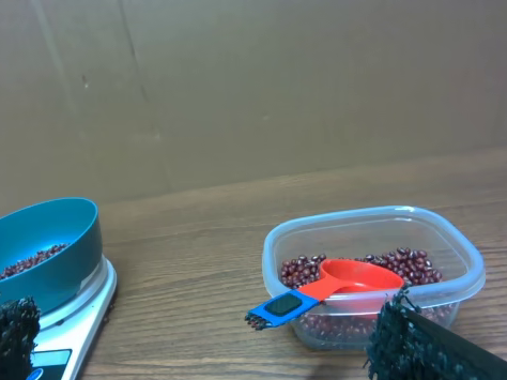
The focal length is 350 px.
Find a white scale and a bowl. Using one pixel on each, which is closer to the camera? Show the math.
White scale: pixel (70, 325), depth ≈ 34.8 cm
Bowl: pixel (58, 221), depth ≈ 44.5 cm
Compare the depths: 34.8 < 44.5
Answer: white scale
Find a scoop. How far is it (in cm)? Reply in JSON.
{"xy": [348, 276], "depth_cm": 28.2}
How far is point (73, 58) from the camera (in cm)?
57.7
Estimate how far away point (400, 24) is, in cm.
49.9
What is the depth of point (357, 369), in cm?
26.9
